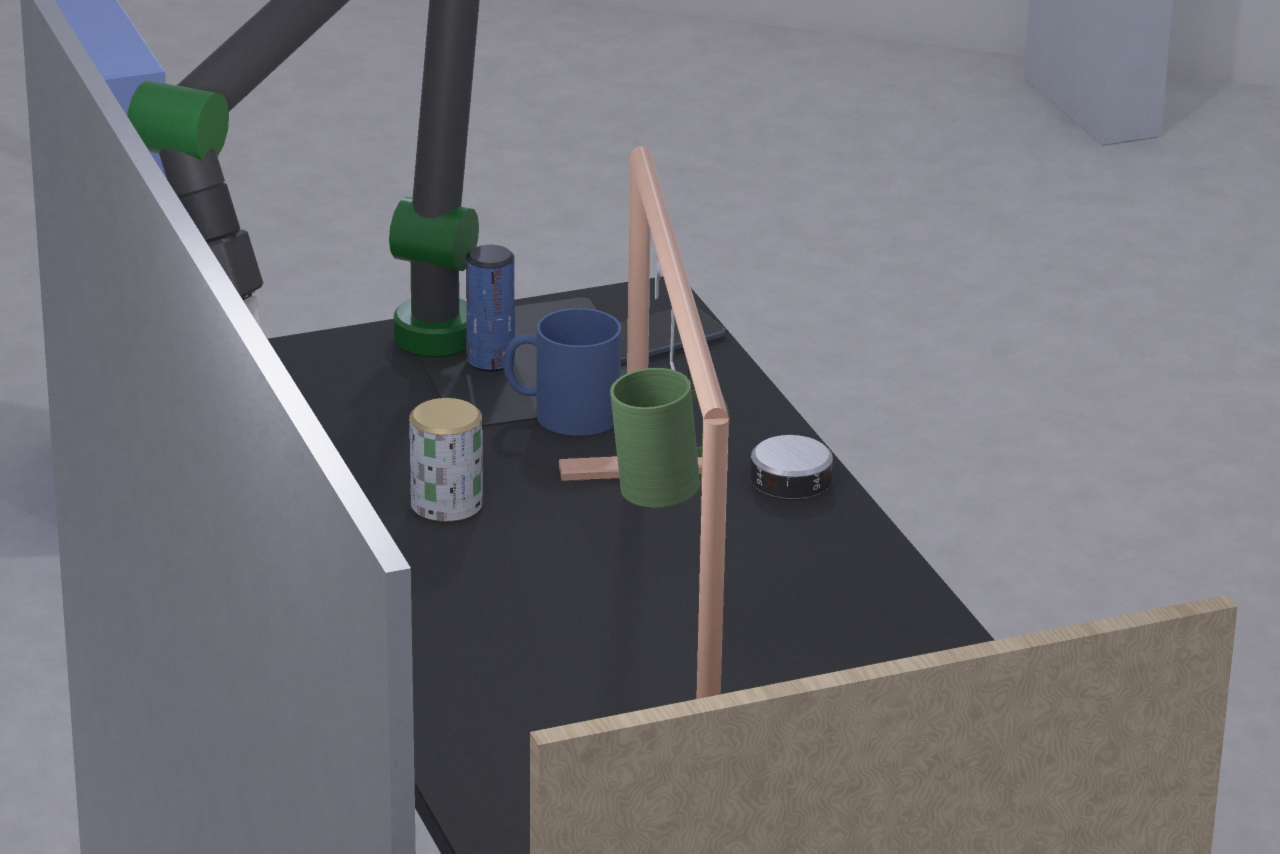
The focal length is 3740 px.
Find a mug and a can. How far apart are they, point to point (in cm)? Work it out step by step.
Mug: pixel (656, 437), depth ≈ 343.7 cm
Can: pixel (489, 306), depth ≈ 407.6 cm
Offset in the image plane ≈ 22.8 cm
Depth offset = 407.6 - 343.7 = 63.9 cm
Distance = √(offset in the image plane² + depth offset²) = √(22.8² + 63.9²) = 67.8 cm
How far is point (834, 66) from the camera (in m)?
7.03
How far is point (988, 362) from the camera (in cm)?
599.7
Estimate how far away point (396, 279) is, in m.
6.23
